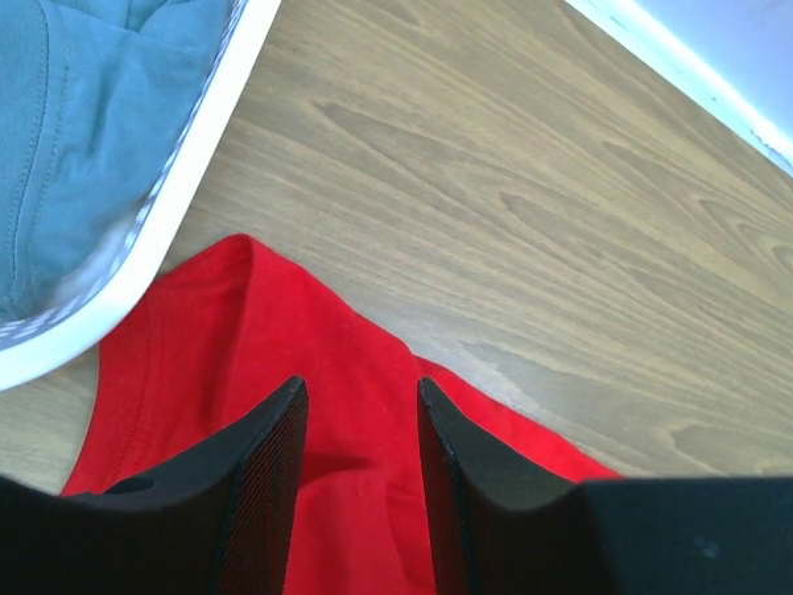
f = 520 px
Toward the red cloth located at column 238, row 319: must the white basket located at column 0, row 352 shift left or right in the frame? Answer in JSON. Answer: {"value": "right"}
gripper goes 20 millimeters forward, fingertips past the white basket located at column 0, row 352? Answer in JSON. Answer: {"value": true}
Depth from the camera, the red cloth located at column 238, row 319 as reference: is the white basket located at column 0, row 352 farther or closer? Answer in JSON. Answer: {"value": "closer"}
